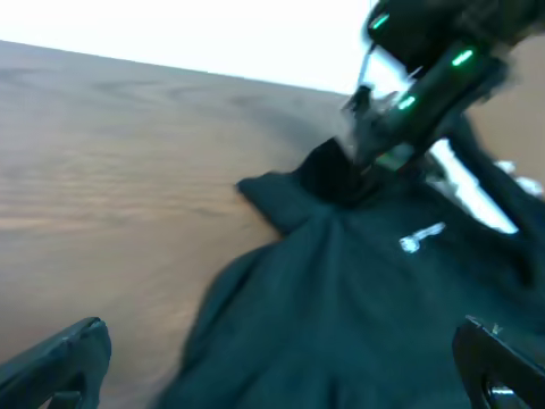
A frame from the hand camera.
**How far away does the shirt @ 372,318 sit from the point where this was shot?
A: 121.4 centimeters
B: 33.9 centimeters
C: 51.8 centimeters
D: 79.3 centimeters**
B

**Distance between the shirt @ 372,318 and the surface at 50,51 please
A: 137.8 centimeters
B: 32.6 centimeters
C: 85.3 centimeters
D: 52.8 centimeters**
D

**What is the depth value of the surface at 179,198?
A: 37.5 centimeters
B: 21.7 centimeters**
A

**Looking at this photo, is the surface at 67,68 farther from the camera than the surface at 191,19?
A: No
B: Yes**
A

